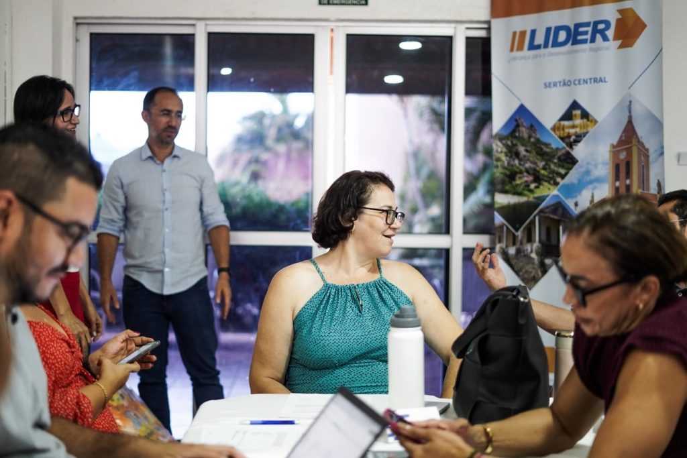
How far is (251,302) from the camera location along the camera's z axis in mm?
4340

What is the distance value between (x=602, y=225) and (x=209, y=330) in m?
2.80

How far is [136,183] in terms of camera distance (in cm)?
392

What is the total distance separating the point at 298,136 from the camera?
14.0 ft

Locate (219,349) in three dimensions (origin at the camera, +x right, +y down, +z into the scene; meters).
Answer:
(-0.71, 0.69, 4.35)

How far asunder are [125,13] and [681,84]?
296 centimetres

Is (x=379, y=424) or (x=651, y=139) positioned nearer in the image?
(x=379, y=424)

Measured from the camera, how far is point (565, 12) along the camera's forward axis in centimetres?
396

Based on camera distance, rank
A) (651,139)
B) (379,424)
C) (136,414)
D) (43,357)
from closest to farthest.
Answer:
(379,424) < (43,357) < (136,414) < (651,139)

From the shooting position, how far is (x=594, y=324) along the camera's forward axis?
4.64 feet

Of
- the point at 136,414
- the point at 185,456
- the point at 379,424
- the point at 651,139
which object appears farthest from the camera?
the point at 651,139

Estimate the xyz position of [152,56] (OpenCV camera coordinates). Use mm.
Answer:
(-1071, -968, 4270)

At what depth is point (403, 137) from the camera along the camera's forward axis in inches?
169

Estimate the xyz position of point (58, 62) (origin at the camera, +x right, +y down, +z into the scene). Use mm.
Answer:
(-1531, -895, 4090)

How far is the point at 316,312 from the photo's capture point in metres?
2.34

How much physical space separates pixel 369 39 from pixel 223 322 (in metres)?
1.79

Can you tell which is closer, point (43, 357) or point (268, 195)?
point (43, 357)

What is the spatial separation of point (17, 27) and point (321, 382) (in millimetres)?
2780

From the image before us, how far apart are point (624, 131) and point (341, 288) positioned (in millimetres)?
2186

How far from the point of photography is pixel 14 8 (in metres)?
3.95

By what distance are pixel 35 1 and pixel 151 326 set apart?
180cm

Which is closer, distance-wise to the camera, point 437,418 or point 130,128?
point 437,418

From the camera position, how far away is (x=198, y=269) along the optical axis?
3.92 metres
